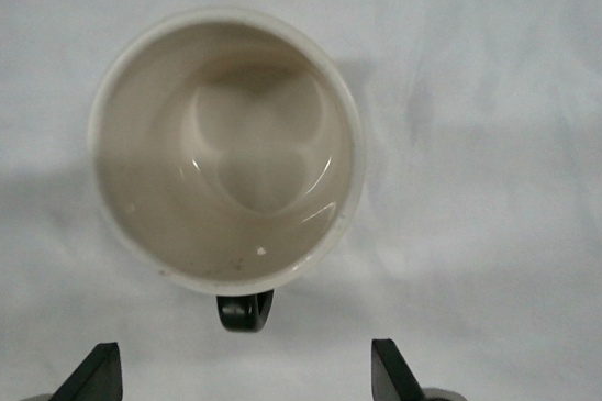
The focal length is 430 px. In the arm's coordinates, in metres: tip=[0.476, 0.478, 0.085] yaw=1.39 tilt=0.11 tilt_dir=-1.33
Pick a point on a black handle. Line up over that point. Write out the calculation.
Black handle: pixel (242, 313)
Spot straight below the gripper: (259, 306)
Error right in the picture ≈ -0.008 m
Error up in the picture ≈ -0.002 m
Picture right, in the arm's axes = (cos(yaw), sin(yaw)) = (cos(1.39), sin(1.39)) = (0.180, 0.984)
Picture up, in the arm's axes = (-sin(yaw), cos(yaw)) = (-0.984, 0.180)
Move = error right × picture right + error up × picture up = -0.008 × (0.180, 0.984) + (-0.002) × (-0.984, 0.180) = (0.001, -0.008) m
New position = tip + move = (0.476, 0.478) + (0.001, -0.008) = (0.477, 0.470) m
Length of the move = √(0.001² + (-0.008)²) = 0.008 m
Lined up before moving (within 0.02 m)? 0.008 < 0.02, so yes
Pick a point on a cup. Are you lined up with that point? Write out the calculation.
Cup: pixel (226, 151)
Spot straight below the gripper: (259, 306)
Error right in the picture ≈ -0.018 m
Error up in the picture ≈ 0.073 m
Picture right, in the arm's axes = (cos(yaw), sin(yaw)) = (cos(1.39), sin(1.39)) = (0.180, 0.984)
Picture up, in the arm's axes = (-sin(yaw), cos(yaw)) = (-0.984, 0.180)
Move = error right × picture right + error up × picture up = -0.018 × (0.180, 0.984) + 0.073 × (-0.984, 0.180) = (-0.075, -0.005) m
New position = tip + move = (0.476, 0.478) + (-0.075, -0.005) = (0.401, 0.473) m
Length of the move = √((-0.075)² + (-0.005)²) = 0.075 m
Lined up (within 0.02 m)? 0.075 ≥ 0.02, so no
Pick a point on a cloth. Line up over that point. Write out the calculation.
Cloth: pixel (474, 43)
Spot straight below the gripper: (259, 306)
Error right in the picture ≈ 0.102 m
Error up in the picture ≈ 0.123 m
Picture right, in the arm's axes = (cos(yaw), sin(yaw)) = (cos(1.39), sin(1.39)) = (0.180, 0.984)
Picture up, in the arm's axes = (-sin(yaw), cos(yaw)) = (-0.984, 0.180)
Move = error right × picture right + error up × picture up = 0.102 × (0.180, 0.984) + 0.123 × (-0.984, 0.180) = (-0.103, 0.123) m
New position = tip + move = (0.476, 0.478) + (-0.103, 0.123) = (0.373, 0.601) m
Length of the move = √((-0.103)² + 0.123²) = 0.160 m
Lined up before moving (within 0.02 m)? 0.160 ≥ 0.02, so no
